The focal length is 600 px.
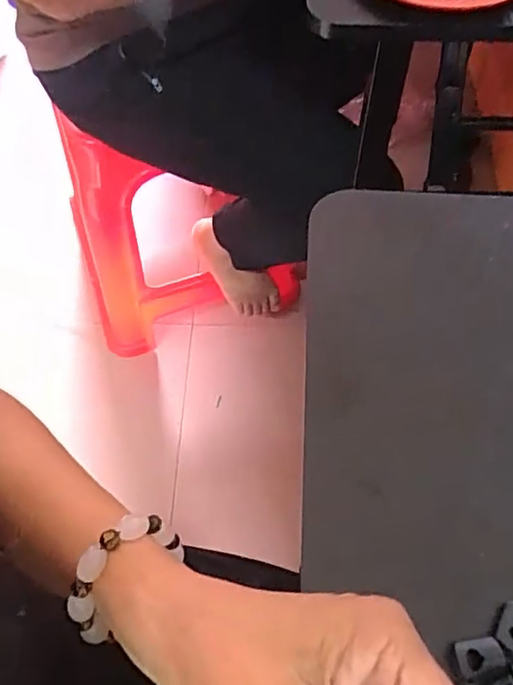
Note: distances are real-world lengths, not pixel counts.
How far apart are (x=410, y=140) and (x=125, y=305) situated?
76.8 centimetres

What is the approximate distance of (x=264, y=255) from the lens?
3.045 ft

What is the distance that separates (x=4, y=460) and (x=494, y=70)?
1317 millimetres

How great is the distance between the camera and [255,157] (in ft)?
2.572

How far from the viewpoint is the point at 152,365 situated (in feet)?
3.772

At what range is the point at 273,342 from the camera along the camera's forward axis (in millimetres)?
1139

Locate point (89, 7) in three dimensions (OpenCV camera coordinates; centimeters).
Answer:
(-15.9, -32.0, 56.4)

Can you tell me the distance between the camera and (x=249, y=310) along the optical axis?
1.061 metres

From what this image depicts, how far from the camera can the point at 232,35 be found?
26.19 inches

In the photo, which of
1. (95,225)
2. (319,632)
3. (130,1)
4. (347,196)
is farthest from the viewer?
(95,225)

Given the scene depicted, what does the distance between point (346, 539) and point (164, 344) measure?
0.893 metres

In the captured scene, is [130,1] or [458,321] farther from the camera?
[130,1]

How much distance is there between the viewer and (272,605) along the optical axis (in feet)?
0.703

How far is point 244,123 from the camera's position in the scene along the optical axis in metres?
0.745

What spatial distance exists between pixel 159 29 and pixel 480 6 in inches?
13.25

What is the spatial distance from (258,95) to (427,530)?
594 millimetres

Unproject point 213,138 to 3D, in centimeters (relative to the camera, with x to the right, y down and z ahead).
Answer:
(-5.4, -26.1, 75.2)

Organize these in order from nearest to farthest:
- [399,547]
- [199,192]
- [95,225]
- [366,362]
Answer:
1. [399,547]
2. [366,362]
3. [95,225]
4. [199,192]

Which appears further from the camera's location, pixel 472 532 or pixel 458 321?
pixel 458 321

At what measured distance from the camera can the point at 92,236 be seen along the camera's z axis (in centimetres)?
99.8

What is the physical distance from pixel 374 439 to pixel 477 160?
49.1 centimetres

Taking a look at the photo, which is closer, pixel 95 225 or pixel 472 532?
pixel 472 532

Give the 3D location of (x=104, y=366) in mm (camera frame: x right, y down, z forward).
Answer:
(-300, 47, 1200)
